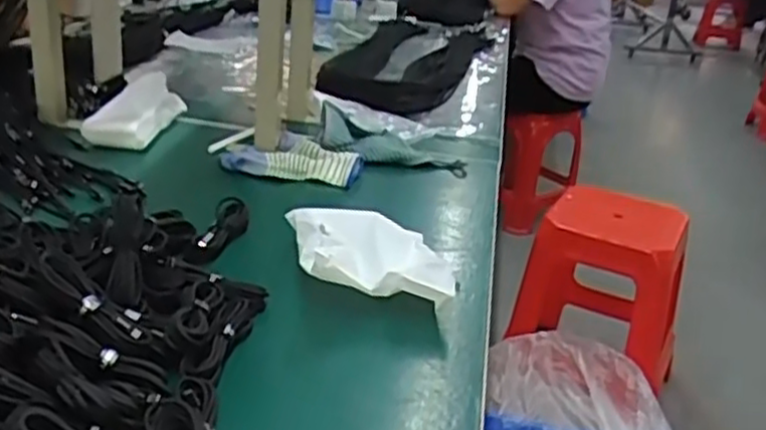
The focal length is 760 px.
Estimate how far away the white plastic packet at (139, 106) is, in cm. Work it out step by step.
Edges: (87, 141), (166, 77)
Physical size ~ 14.4 cm
Size in the image = sqrt((166 - 87)**2 + (141 - 77)**2) = 102 px
Distance = focal length * physical size / size in the image = 760 * 14.4 / 102 = 107.3 cm
